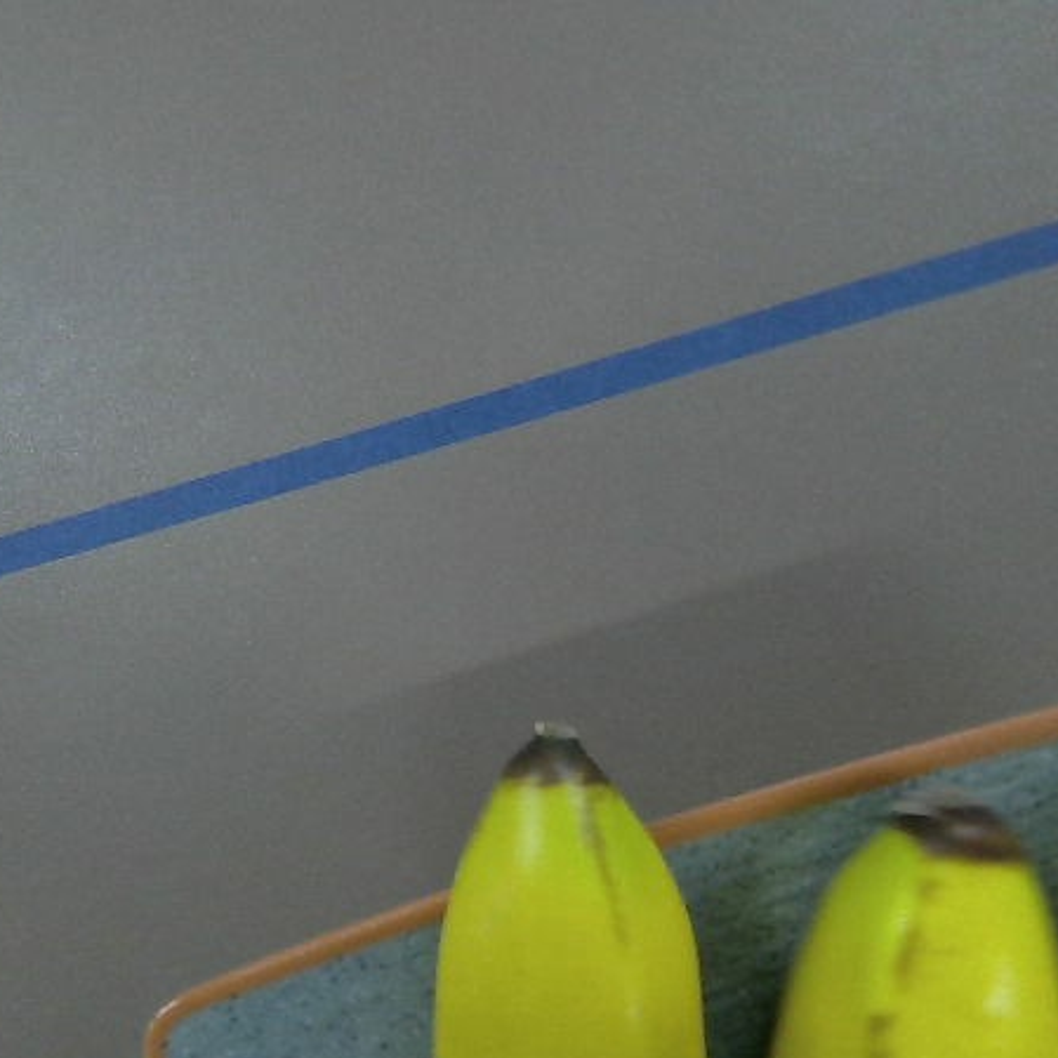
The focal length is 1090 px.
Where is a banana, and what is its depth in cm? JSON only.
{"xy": [566, 979], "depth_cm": 14.5}
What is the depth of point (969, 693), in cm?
23.1
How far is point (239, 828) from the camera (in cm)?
24.9
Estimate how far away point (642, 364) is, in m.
0.260
